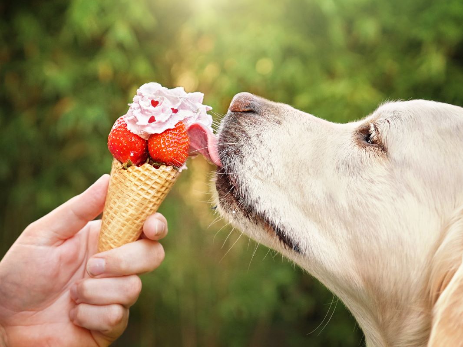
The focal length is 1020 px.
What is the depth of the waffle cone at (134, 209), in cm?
77.6
